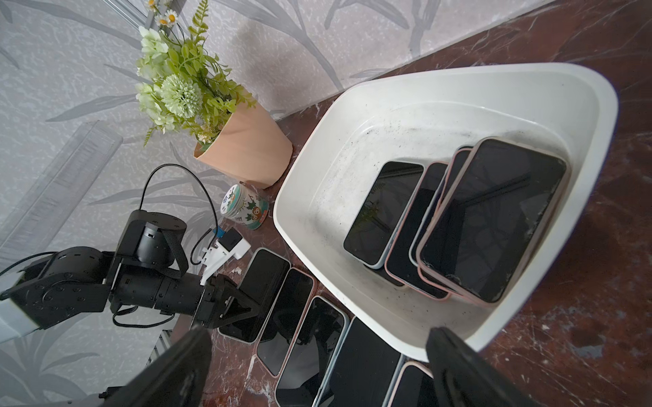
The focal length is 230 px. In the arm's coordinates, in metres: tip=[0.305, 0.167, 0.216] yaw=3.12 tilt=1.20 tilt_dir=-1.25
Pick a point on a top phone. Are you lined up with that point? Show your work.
Top phone: pixel (494, 218)
Going straight down, the gripper lands at: (458, 361)
Offset right in the image ≈ 0.075 m
Offset up in the image ≈ 0.106 m
Image right, in the arm's axes = (cos(yaw), sin(yaw)) = (cos(3.12), sin(3.12)) = (-1.000, 0.022)
Image up, in the arm's axes = (-sin(yaw), cos(yaw)) = (-0.022, -1.000)
Move = offset right × image right + offset up × image up = 0.075 × (-1.000, 0.022) + 0.106 × (-0.022, -1.000) = (-0.077, -0.104) m
Goal = tip + move = (0.305, 0.167) + (-0.077, -0.104) = (0.228, 0.063) m
Distance to move = √((-0.077)² + (-0.104)²) = 0.129 m
Lined up (within 0.02 m)? 0.129 ≥ 0.02, so no
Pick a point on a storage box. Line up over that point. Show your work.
Storage box: pixel (353, 141)
Going straight down, the gripper lands at: (458, 361)
Offset right in the image ≈ -0.082 m
Offset up in the image ≈ 0.352 m
Image right, in the arm's axes = (cos(yaw), sin(yaw)) = (cos(3.12), sin(3.12)) = (-1.000, 0.022)
Image up, in the arm's axes = (-sin(yaw), cos(yaw)) = (-0.022, -1.000)
Move = offset right × image right + offset up × image up = -0.082 × (-1.000, 0.022) + 0.352 × (-0.022, -1.000) = (0.074, -0.354) m
Goal = tip + move = (0.305, 0.167) + (0.074, -0.354) = (0.379, -0.187) m
Distance to move = √(0.074² + (-0.354)²) = 0.362 m
Already lined up (within 0.02 m)? 0.362 ≥ 0.02, so no
